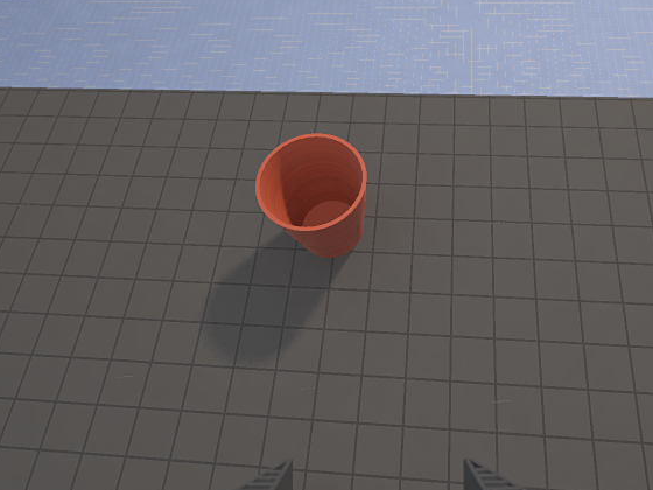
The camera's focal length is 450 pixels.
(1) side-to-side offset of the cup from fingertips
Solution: The off-center distance of the cup from the gripper centerline is 5.7 centimetres to the left.
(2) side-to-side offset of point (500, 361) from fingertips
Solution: The off-center distance of point (500, 361) from the gripper centerline is 9.6 centimetres to the right.
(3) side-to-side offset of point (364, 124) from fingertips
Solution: The off-center distance of point (364, 124) from the gripper centerline is 1.5 centimetres to the left.
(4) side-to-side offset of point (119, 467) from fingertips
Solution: The off-center distance of point (119, 467) from the gripper centerline is 19.6 centimetres to the left.
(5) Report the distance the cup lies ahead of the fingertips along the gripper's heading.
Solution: Depth-wise, along the approach, the cup lies in front of the fingers by 24.1 centimetres.
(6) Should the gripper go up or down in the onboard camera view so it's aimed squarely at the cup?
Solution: In this camera frame, the fingers aim at the cup once they move up.
